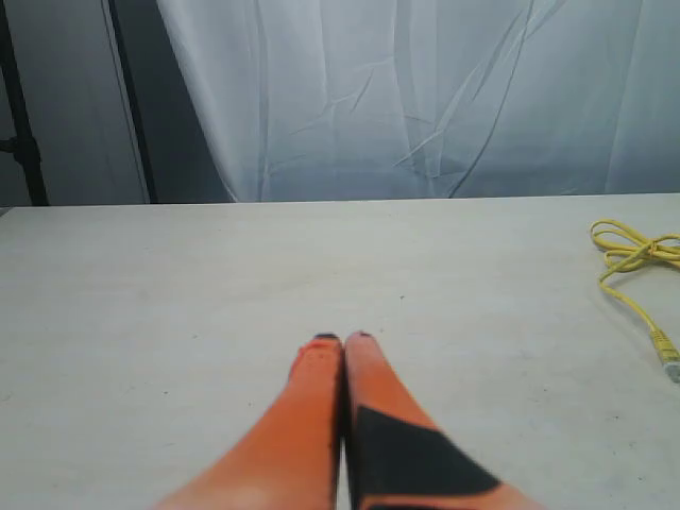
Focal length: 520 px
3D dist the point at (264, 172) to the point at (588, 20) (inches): 19.2
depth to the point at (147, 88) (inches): 40.9
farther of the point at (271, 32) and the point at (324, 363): point at (271, 32)
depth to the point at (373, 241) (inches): 24.0
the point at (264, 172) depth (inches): 31.1
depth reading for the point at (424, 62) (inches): 28.5
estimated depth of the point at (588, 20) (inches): 27.2
